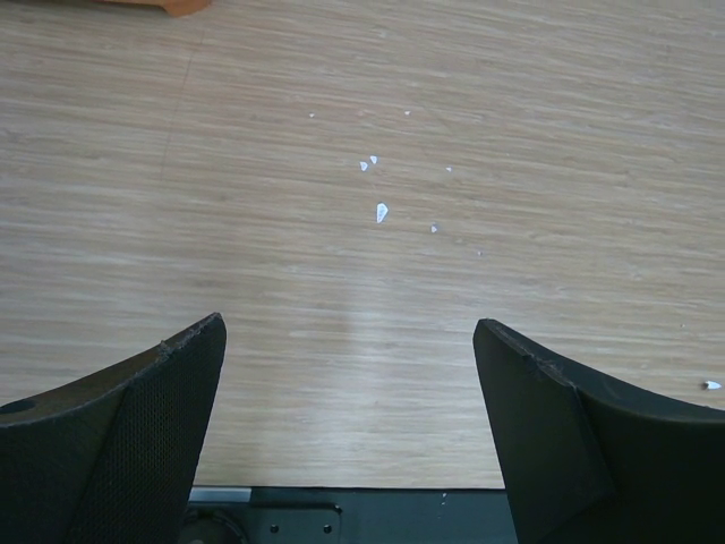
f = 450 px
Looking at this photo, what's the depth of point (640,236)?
40.4 centimeters
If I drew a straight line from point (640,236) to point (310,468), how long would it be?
35.4 centimeters
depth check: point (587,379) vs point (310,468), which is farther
point (310,468)
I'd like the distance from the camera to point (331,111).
36.8 centimeters
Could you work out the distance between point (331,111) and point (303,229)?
10.2 centimeters
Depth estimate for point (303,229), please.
35.8 centimeters
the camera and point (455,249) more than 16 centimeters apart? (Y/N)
Y
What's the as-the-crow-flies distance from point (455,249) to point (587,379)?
28.9 centimeters
